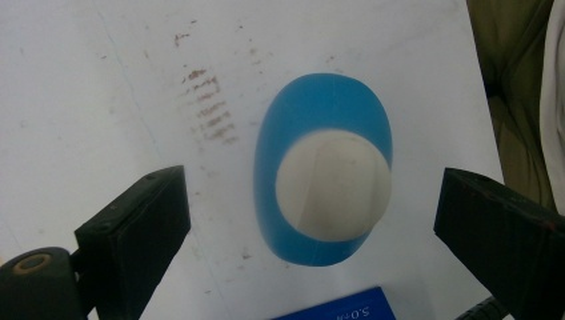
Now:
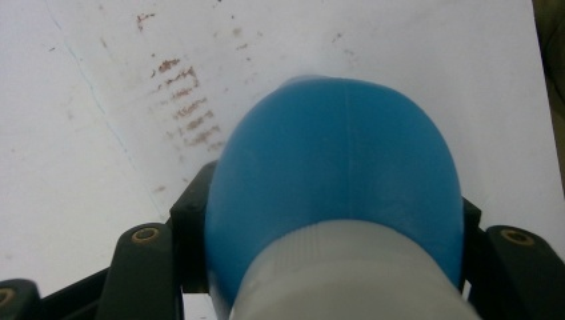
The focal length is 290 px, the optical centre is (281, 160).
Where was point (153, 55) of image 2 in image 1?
[185, 65]
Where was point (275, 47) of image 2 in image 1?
[282, 64]
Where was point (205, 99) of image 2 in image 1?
[224, 102]
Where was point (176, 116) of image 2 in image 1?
[199, 115]
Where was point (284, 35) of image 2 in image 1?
[289, 55]
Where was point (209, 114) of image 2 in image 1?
[227, 114]
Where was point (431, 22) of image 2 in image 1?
[401, 51]
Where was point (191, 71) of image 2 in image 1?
[214, 79]
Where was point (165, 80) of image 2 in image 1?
[193, 86]
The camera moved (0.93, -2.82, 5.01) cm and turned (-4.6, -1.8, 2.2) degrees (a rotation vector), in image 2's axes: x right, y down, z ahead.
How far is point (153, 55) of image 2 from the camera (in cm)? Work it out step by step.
Same point in image 1: (185, 65)
Lens distortion: small
Corrected for the turn = (185, 65) rotated by (4.6, 1.8, -2.2) degrees = (188, 43)
Parallax in x = 188 − 153 = 35 px
Pixels from centre = 188 − 281 = -93 px
Depth = (focal length × move right − pixels from centre × move ahead) / parallax = (290 × 0.93 − (-93) × 5.01) / 35 = (269.7 − (-465.93)) / 35 = 735.63 / 35 = 21.0 cm
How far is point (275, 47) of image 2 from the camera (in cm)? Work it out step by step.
Same point in image 1: (282, 64)
Lens distortion: small
Corrected for the turn = (282, 64) rotated by (4.6, 1.8, -2.2) degrees = (287, 37)
Parallax in x = 287 − 275 = 12 px
Pixels from centre = 287 − 281 = 6 px
Depth = (focal length × move right − pixels from centre × move ahead) / parallax = (290 × 0.93 − 6 × 5.01) / 12 = (269.7 − 30.06) / 12 = 239.64 / 12 = 20.0 cm
